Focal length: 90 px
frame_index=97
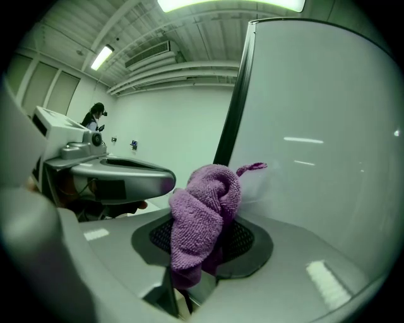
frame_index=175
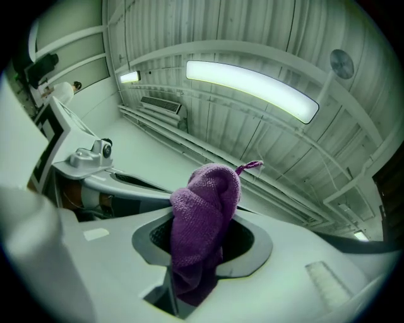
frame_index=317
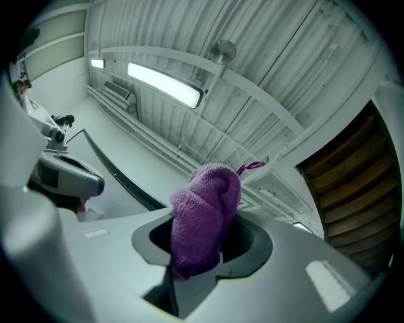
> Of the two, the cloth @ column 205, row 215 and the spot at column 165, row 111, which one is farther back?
The spot at column 165, row 111
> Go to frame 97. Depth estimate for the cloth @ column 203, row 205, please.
7 cm
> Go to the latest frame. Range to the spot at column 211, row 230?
6 cm
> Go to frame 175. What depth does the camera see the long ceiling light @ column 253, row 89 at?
59 cm
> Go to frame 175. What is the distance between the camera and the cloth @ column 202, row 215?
6 cm
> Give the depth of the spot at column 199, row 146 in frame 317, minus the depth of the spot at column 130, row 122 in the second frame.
-96 cm
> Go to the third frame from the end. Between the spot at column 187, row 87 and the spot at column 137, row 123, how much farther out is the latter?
33 cm
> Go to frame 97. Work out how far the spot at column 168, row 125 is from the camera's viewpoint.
170 cm
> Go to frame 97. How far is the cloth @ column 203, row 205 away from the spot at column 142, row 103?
282 cm
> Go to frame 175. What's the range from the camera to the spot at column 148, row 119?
203 cm
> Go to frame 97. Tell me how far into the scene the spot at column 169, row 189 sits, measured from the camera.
10 cm
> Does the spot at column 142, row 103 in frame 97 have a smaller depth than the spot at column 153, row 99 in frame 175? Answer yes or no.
No
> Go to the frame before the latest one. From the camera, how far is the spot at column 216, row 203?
6 cm
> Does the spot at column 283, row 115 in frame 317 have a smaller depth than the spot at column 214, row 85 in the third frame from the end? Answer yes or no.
Yes
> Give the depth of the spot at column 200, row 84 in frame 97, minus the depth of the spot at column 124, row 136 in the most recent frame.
-38 cm
